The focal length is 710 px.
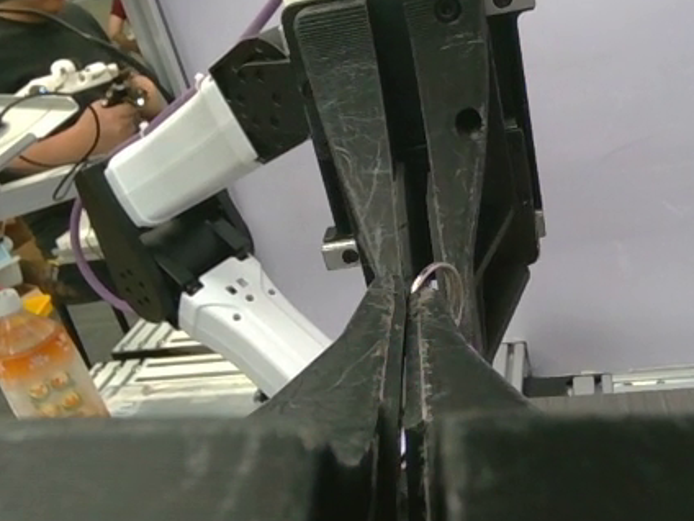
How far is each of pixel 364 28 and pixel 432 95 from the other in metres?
0.027

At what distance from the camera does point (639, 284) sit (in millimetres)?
718

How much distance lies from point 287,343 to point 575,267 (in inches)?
14.07

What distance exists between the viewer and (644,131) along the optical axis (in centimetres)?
63.9

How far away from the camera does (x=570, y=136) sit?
66.2 cm

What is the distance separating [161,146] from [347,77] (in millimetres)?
276

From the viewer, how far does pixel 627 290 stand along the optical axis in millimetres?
726

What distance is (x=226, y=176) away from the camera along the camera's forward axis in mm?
418

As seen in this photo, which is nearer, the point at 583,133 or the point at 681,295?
the point at 583,133

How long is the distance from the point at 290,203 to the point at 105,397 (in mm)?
359

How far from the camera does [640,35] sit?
597 mm

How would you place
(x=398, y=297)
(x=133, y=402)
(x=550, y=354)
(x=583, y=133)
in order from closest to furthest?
(x=398, y=297)
(x=583, y=133)
(x=550, y=354)
(x=133, y=402)

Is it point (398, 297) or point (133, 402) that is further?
point (133, 402)

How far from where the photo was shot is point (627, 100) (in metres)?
0.629

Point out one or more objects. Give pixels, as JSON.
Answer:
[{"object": "keyring", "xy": [444, 279]}]

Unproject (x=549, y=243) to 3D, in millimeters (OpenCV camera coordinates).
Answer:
(212, -18, 723)

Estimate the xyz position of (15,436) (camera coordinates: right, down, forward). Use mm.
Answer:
(-16, 9, 37)

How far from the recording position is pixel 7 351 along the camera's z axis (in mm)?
761
